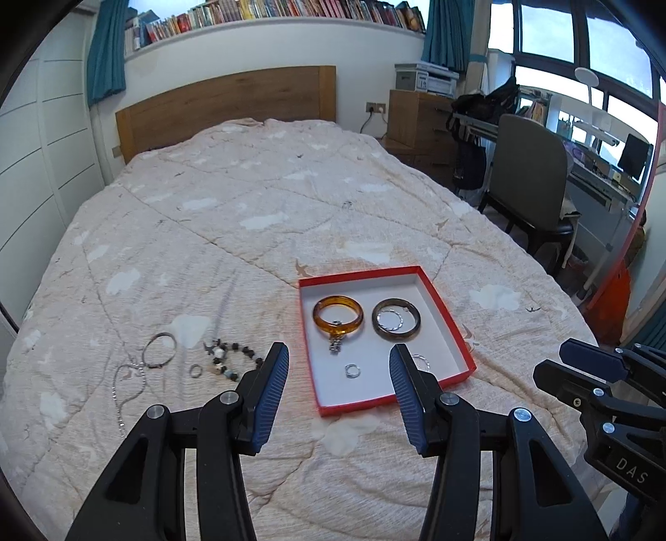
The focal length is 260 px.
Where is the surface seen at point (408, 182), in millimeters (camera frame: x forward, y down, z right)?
(742, -319, 218)

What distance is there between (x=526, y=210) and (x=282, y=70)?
162.7cm

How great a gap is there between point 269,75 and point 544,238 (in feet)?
5.901

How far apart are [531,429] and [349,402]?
0.845ft

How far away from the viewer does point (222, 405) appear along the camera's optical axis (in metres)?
0.068

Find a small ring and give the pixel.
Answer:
[195, 369]

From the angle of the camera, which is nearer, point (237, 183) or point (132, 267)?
point (132, 267)

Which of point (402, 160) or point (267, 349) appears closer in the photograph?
point (267, 349)

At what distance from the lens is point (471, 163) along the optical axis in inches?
57.27

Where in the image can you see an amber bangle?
(336, 321)

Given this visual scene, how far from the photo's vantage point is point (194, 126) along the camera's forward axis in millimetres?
1248

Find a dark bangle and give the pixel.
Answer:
[395, 319]

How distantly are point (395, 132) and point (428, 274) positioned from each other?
167.5cm

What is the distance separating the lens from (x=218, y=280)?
42.6 cm

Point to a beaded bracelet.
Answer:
[229,358]

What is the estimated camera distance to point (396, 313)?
1.275 ft

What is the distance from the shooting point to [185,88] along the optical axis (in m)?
1.056

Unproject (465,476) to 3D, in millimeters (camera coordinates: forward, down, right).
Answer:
(44, 47, 31)

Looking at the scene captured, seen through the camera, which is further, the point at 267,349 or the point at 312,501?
the point at 267,349

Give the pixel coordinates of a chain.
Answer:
(125, 391)

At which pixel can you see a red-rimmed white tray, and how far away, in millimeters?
(443, 312), 357 millimeters

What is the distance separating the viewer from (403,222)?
1.903ft

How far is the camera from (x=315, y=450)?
235 millimetres
